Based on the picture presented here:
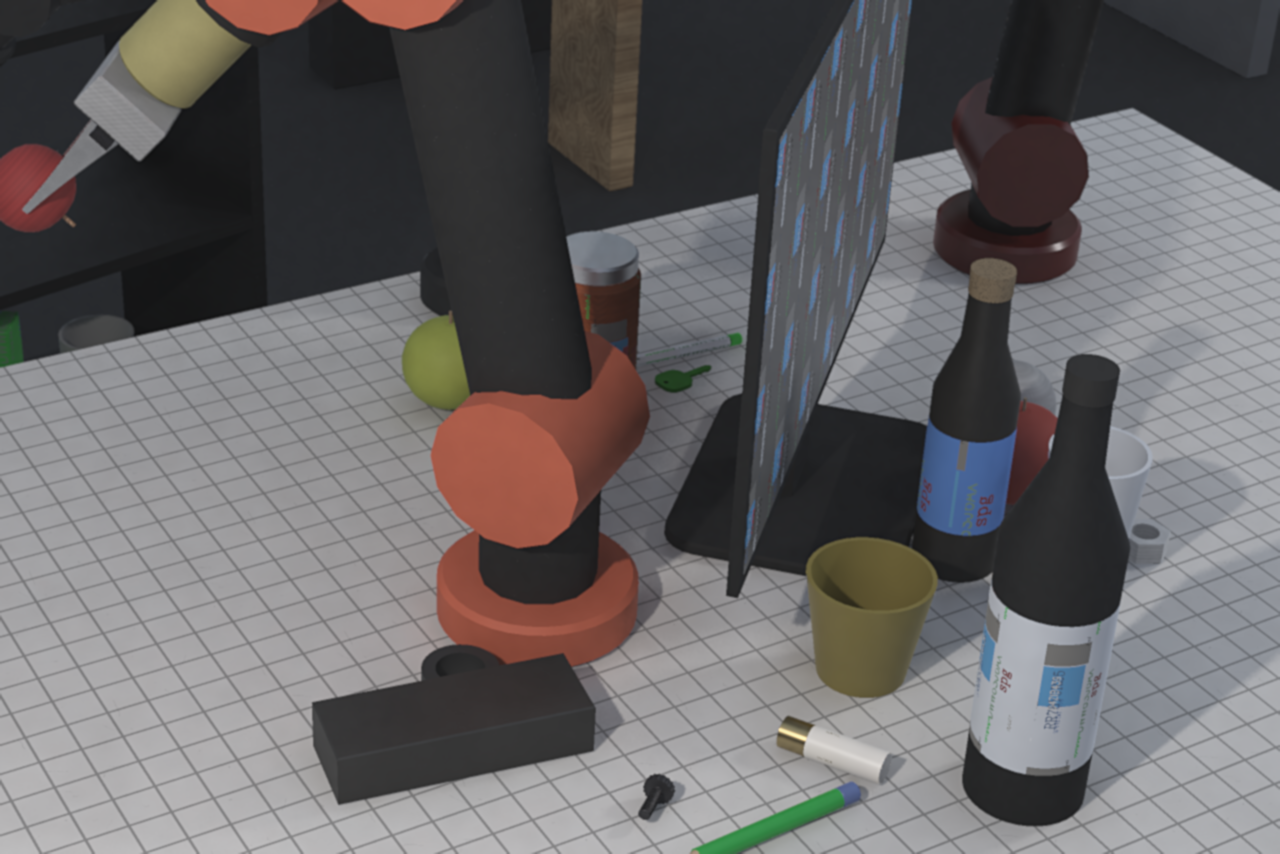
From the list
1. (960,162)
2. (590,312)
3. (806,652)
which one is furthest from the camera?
(960,162)

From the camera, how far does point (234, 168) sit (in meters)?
2.608

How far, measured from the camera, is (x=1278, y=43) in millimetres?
4596

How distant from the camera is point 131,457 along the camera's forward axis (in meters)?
1.783

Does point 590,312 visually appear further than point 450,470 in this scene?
Yes

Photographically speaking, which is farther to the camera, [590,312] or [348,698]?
[590,312]

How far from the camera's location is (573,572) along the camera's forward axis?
1587 millimetres

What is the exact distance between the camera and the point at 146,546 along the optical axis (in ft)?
5.537

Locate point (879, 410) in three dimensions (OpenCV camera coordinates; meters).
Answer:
(0.186, -0.013, 1.890)

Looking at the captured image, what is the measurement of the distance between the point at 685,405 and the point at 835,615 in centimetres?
37.7

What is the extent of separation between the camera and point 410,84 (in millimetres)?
1441

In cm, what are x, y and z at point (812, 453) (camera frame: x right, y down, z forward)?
(12.8, 2.0, 181.3)

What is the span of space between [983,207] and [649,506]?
1.622 feet

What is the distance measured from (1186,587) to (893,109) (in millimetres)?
429

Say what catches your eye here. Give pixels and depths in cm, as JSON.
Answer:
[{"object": "battery", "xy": [834, 749], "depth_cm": 150.7}, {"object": "monitor", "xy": [810, 322], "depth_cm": 162.3}]

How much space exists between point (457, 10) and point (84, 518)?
51.8cm

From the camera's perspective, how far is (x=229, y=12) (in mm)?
1537

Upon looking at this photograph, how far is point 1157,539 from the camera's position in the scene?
5.656 ft
